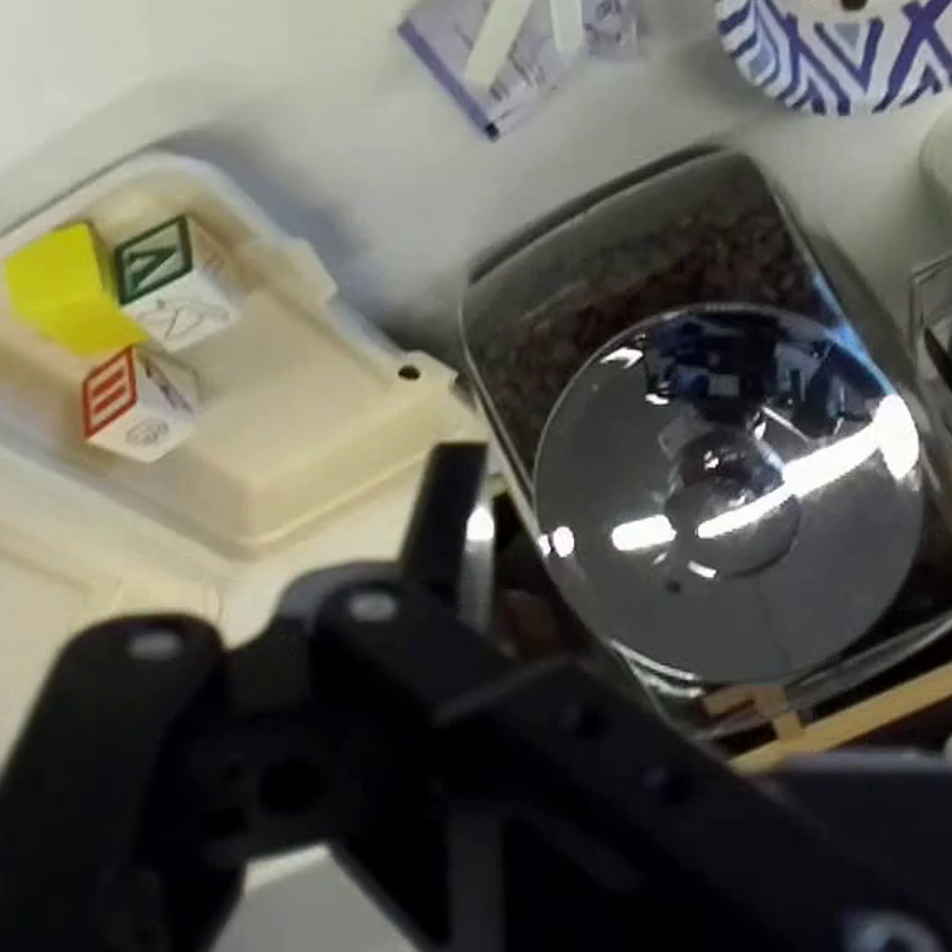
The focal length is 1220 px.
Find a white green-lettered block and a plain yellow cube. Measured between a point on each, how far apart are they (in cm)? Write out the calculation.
White green-lettered block: at (176, 284), depth ~ 41.3 cm
Plain yellow cube: at (72, 289), depth ~ 41.6 cm
Difference across the image ~ 3.7 cm
Depth difference = 41.6 - 41.3 = 0.3 cm
Distance = sqrt(difference across the image**2 + depth difference**2) = sqrt(3.7**2 + 0.3**2) = 3.7 cm
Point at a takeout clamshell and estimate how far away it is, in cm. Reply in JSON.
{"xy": [292, 412], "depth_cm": 53.3}
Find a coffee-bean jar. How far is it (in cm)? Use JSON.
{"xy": [715, 455], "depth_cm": 42.5}
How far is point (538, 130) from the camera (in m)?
0.453
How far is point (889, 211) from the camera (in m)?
0.564
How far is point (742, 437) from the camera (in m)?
0.424
